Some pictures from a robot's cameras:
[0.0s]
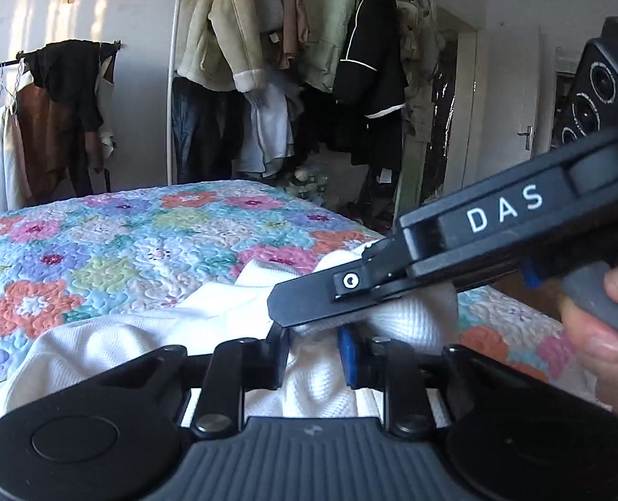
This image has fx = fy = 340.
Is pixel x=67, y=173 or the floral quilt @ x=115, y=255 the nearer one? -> floral quilt @ x=115, y=255
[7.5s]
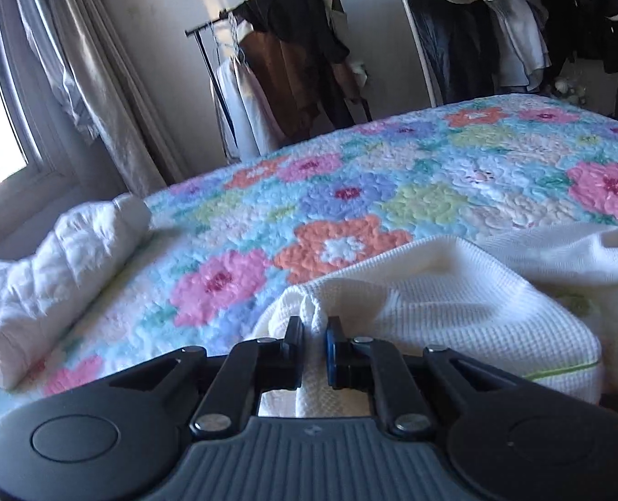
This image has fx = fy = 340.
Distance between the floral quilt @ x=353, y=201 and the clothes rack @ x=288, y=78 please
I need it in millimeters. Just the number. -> 816
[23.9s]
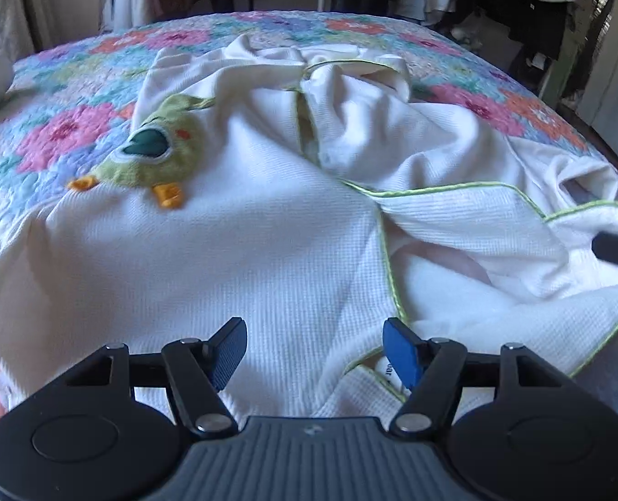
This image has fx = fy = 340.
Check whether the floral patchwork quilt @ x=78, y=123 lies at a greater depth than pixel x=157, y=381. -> yep
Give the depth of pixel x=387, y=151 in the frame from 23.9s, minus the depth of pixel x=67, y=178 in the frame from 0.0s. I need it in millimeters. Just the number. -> -748
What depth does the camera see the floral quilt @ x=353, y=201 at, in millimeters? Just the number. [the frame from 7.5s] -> 528
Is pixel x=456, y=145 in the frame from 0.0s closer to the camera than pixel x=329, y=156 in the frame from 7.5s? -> nope
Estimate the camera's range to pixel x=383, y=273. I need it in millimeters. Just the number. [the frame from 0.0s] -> 108
